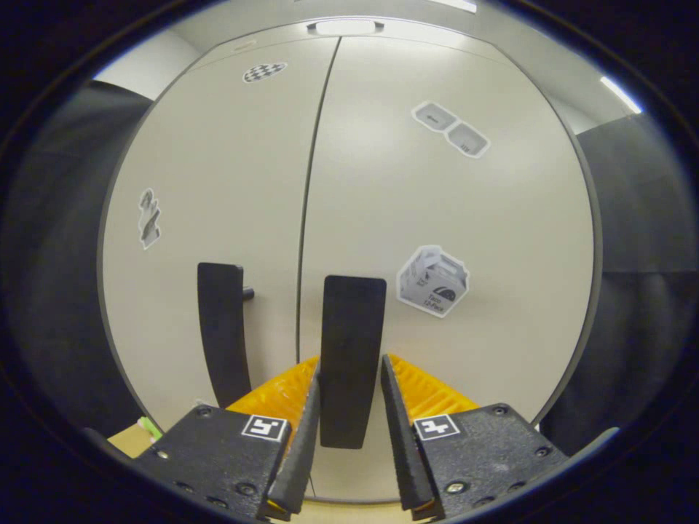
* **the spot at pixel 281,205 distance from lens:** 0.148 meters.
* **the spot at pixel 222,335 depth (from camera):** 0.117 meters.
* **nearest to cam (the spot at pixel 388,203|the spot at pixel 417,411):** The spot at pixel 417,411.
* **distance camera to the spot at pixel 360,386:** 0.110 meters.
